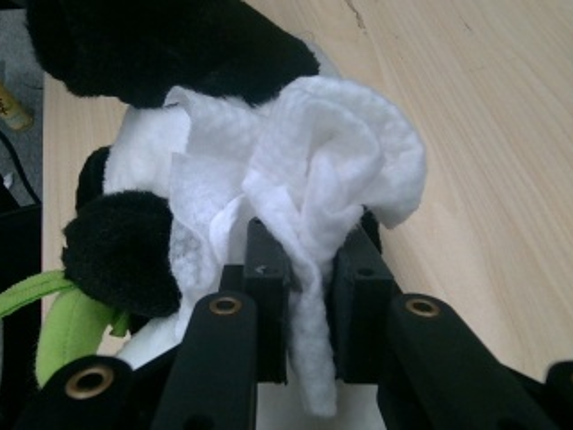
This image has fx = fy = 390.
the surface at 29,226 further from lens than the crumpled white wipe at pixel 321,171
yes
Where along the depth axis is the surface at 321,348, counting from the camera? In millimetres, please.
Roughly 86 mm.
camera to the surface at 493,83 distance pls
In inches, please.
11.7 in or so.
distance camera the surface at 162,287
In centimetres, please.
Looks like 11.4 cm.
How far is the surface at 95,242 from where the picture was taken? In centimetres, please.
Around 11.4 cm.
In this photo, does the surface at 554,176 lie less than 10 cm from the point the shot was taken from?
no
